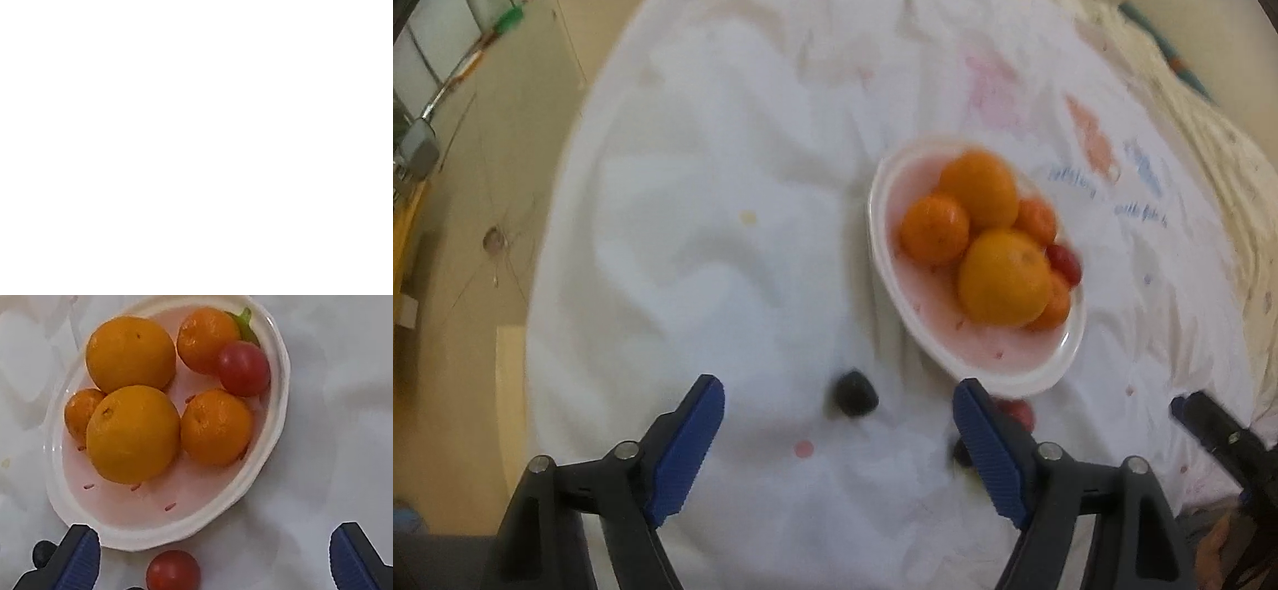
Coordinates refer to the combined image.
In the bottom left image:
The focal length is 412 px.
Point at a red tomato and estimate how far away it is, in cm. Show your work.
Position in the image: (173, 575)
Edge pixels: (145, 573), (201, 578)
Size in the image = sqrt((201 - 145)**2 + (578 - 573)**2) = 56 px
Physical size ~ 3.2 cm
Distance from the camera = focal length * physical size / size in the image = 412 * 3.2 / 56 = 23.5 cm
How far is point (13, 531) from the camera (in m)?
0.311
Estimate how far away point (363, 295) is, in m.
0.232
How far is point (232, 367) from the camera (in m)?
0.237
